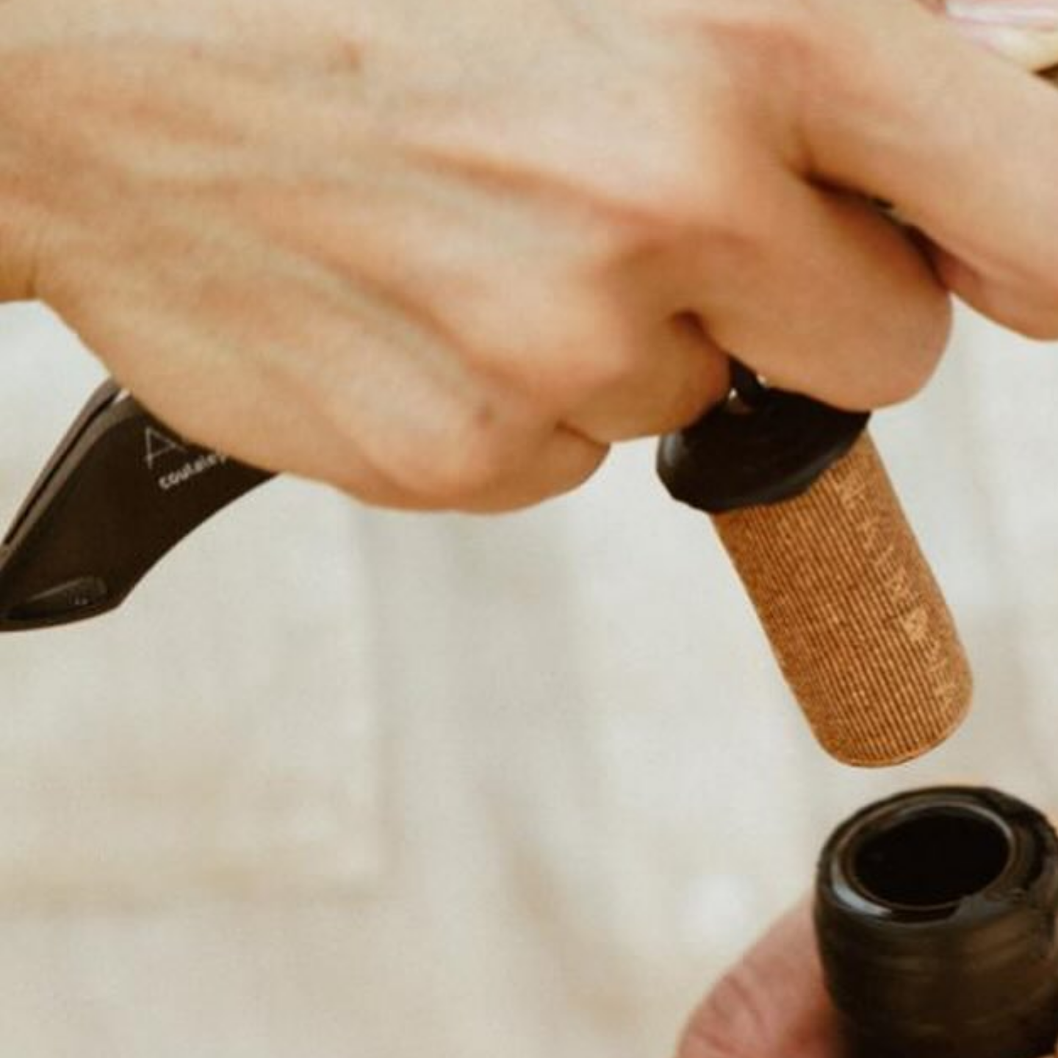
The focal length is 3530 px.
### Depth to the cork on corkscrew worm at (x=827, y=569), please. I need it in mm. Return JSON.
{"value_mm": 401}

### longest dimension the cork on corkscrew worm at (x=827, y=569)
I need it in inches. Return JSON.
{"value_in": 1.9}

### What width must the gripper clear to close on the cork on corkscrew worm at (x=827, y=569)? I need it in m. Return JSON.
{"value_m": 0.019}

